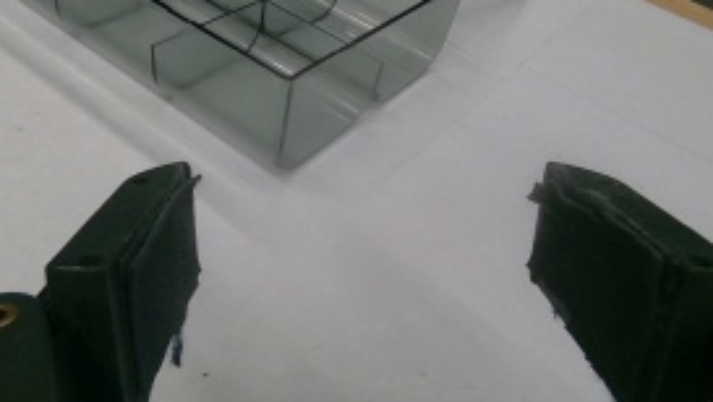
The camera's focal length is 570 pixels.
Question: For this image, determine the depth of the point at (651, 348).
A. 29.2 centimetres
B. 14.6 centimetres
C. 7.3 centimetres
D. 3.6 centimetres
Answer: C

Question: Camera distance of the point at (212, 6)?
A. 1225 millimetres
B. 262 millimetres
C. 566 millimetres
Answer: B

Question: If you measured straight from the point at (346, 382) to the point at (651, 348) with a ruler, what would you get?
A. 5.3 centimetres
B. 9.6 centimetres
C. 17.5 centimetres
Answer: B

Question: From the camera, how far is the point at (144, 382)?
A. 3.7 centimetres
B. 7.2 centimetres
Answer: B

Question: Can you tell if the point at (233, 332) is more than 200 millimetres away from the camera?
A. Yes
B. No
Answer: B

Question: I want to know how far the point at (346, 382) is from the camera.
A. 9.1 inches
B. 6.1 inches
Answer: B

